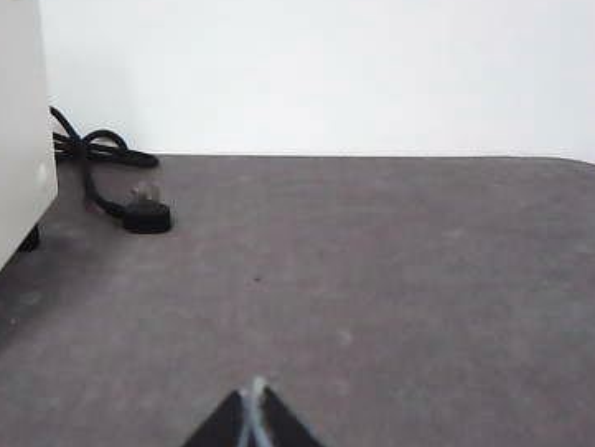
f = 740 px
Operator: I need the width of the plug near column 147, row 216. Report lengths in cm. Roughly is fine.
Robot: 3
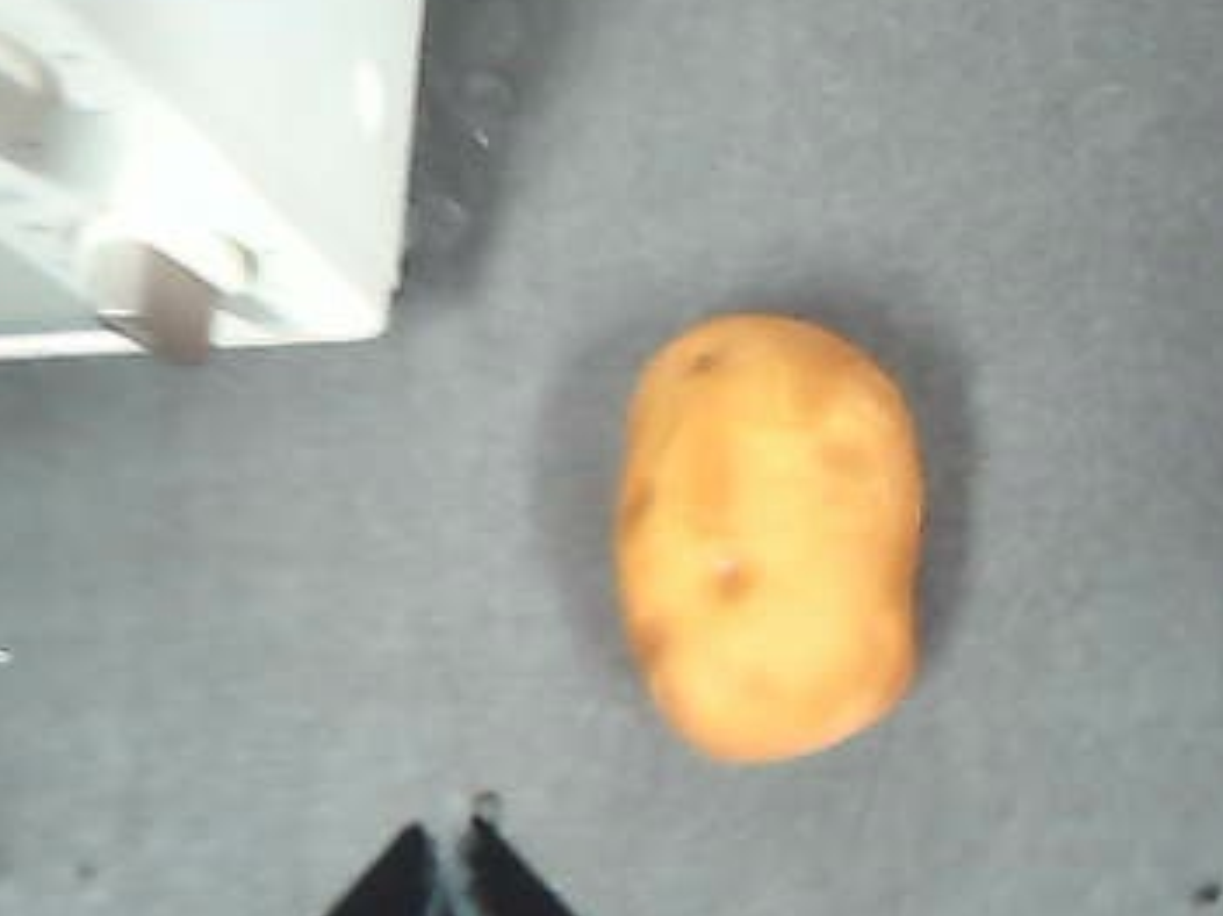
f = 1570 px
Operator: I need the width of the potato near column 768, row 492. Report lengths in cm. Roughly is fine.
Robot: 6
